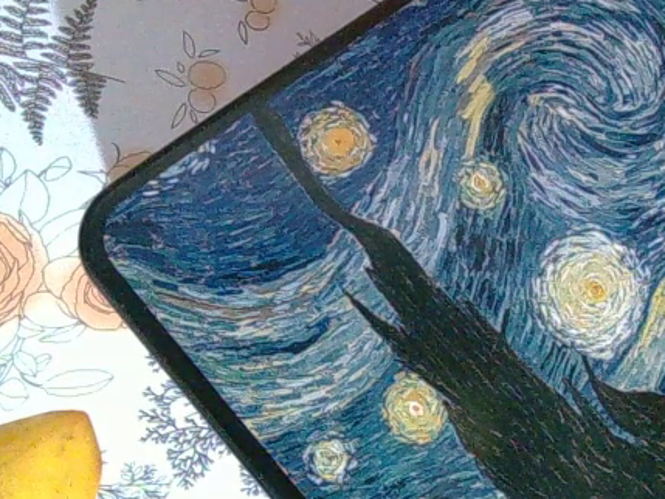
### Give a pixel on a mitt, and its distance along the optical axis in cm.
I'd need a view that shows the mitt, and this one doesn't.

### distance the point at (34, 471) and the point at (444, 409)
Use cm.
8.3 centimeters.

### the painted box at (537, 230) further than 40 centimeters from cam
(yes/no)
No.

